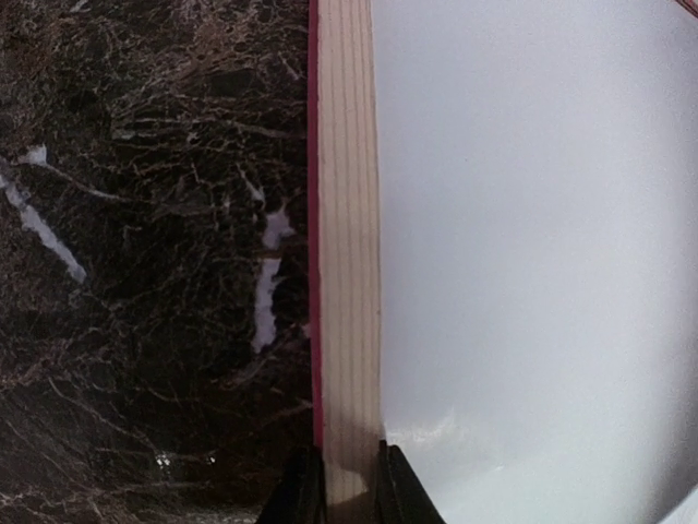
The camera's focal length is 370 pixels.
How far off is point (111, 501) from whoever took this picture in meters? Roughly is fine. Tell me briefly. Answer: Roughly 0.09 m.
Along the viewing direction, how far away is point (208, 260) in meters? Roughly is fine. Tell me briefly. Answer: Close to 0.09 m.
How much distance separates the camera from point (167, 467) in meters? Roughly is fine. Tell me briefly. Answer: Looks like 0.09 m.
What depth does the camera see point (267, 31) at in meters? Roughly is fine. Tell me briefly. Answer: Somewhere near 0.10 m.
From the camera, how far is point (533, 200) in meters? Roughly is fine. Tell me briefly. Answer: Estimated at 0.11 m.
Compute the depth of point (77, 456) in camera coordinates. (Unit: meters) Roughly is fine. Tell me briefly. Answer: 0.09 m or so.
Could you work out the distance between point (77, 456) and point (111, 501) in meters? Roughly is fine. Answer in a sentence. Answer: It comes to 0.02 m.
